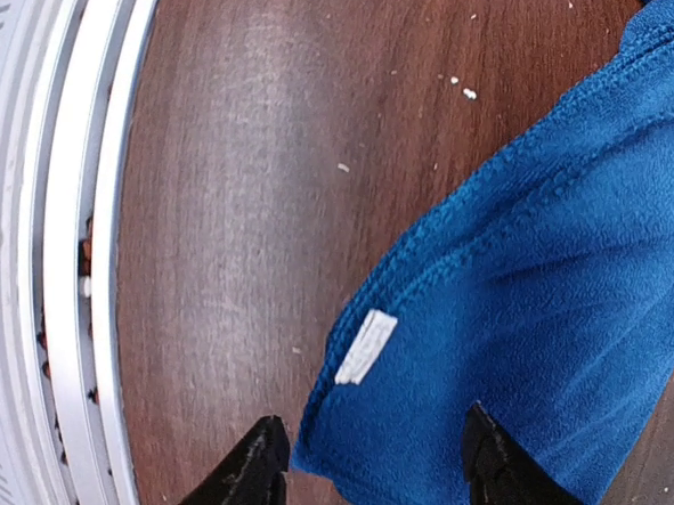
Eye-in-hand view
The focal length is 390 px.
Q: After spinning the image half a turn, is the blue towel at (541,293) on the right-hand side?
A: no
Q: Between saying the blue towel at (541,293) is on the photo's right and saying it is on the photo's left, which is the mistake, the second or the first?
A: the second
